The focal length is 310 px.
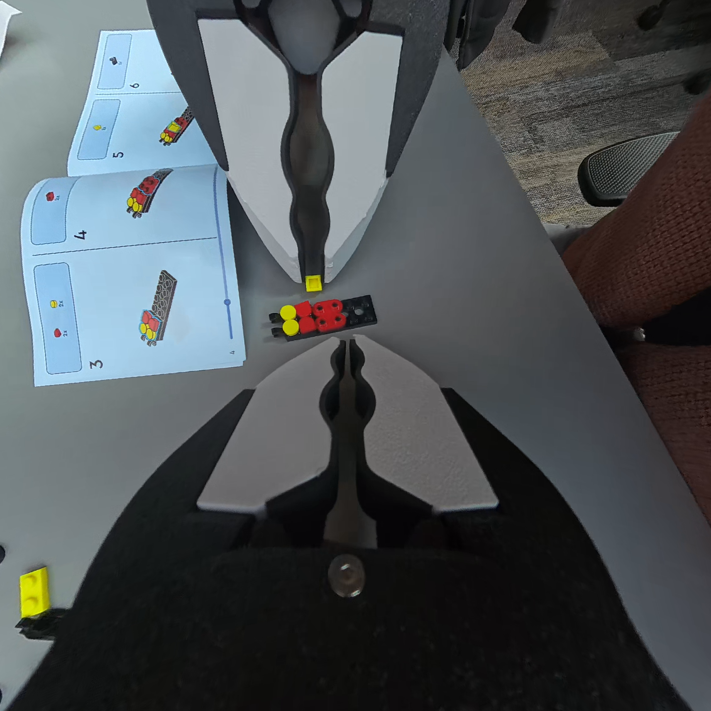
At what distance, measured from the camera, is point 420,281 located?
0.574 ft

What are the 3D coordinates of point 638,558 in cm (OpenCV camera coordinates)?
(12.4, 8.9, 13.6)

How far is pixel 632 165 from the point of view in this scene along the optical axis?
13.68 inches

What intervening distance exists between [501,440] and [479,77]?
168.9 centimetres

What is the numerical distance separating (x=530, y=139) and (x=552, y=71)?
388 mm

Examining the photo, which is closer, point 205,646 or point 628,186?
point 205,646

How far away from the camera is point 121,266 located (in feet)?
0.509

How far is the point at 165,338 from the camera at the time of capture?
15.6 cm

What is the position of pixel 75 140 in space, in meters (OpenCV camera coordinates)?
(-0.174, -0.134, 0.194)

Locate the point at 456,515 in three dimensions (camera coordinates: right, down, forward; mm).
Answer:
(20, 32, 62)

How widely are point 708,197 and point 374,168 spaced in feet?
0.486

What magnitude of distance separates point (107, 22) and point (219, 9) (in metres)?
0.237

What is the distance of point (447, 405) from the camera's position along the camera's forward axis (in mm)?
89

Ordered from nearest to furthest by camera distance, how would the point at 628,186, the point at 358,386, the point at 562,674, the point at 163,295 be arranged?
the point at 562,674 → the point at 358,386 → the point at 163,295 → the point at 628,186

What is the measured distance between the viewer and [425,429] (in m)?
0.081

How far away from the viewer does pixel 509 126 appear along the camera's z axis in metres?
1.190

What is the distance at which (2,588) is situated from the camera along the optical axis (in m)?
0.126

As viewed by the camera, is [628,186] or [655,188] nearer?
[655,188]

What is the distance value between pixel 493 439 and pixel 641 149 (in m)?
0.461

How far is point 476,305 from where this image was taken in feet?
0.562

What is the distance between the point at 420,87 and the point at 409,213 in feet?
0.254

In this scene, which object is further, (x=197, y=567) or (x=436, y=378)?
(x=436, y=378)

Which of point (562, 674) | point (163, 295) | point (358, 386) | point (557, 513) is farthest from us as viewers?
point (163, 295)
